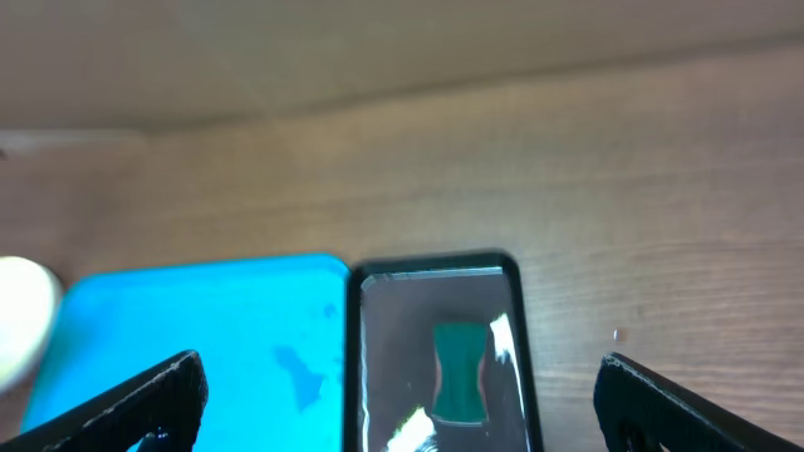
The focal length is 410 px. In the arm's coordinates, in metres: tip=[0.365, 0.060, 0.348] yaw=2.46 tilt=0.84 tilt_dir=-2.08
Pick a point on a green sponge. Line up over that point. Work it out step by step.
Green sponge: at (459, 403)
Spot straight below the gripper: (463, 391)
Gap right in the picture ≈ -0.005 m
Gap up in the picture ≈ -0.012 m
Picture right, in the arm's axes = (cos(yaw), sin(yaw)) = (cos(2.46), sin(2.46)) = (-0.777, 0.630)
Picture up, in the arm's axes = (-sin(yaw), cos(yaw)) = (-0.630, -0.777)
Move = gap right × picture right + gap up × picture up = -0.005 × (-0.777, 0.630) + (-0.012) × (-0.630, -0.777) = (0.011, 0.006) m
Goal = tip + move = (0.365, 0.060) + (0.011, 0.006) = (0.376, 0.066) m
Length of the move = √(0.011² + 0.006²) = 0.013 m
Already lined up (within 0.02 m)? 0.013 < 0.02, so yes
